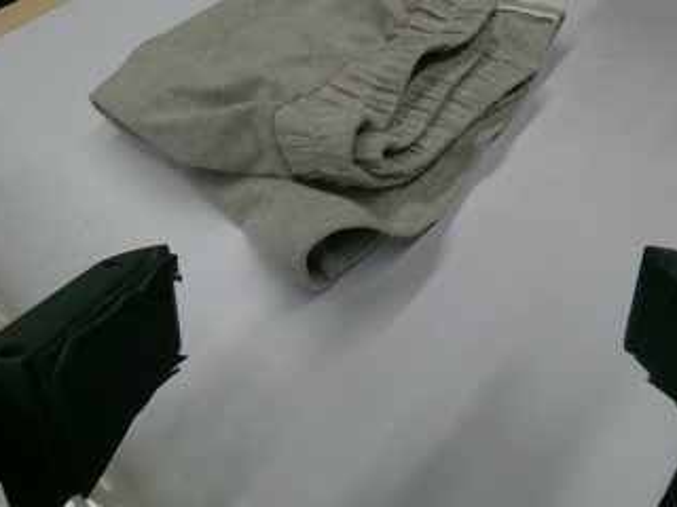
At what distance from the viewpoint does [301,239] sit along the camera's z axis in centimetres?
17.3

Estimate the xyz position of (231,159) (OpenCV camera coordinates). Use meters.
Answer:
(-0.050, -0.044, 0.219)

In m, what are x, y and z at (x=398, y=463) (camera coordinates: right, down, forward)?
(0.021, 0.074, 0.161)

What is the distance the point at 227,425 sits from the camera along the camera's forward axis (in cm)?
17.6

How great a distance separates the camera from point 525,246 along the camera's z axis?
0.201 m

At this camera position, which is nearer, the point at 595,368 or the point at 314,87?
the point at 595,368

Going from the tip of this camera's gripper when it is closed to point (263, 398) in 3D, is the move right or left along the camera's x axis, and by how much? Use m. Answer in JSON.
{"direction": "left", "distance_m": 0.046}

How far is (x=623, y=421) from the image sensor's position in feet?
0.516

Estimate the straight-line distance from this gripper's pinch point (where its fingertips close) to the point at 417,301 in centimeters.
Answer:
8.4

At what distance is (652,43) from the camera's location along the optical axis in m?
0.266

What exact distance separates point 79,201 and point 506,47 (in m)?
0.243

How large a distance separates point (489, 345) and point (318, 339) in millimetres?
69

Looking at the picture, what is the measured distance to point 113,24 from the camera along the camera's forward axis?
346 millimetres

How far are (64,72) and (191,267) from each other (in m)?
0.199

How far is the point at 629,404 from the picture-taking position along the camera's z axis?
6.30 inches

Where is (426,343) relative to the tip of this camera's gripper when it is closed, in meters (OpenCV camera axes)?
(0.018, 0.029, 0.071)

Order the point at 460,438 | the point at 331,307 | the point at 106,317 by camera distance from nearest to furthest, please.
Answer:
the point at 106,317
the point at 460,438
the point at 331,307

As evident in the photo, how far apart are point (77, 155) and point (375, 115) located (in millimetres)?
177

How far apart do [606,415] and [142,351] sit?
0.158m

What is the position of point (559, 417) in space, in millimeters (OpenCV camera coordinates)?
(80, 60, 161)

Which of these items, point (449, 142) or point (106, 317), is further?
point (449, 142)

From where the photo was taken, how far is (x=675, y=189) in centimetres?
20.7

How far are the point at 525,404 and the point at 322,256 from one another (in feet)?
0.328

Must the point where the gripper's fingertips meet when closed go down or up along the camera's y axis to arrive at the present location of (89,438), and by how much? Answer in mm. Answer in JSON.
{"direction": "down", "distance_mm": 19}

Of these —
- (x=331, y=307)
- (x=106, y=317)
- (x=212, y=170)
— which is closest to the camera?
(x=106, y=317)

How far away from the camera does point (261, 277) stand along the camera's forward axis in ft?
0.690
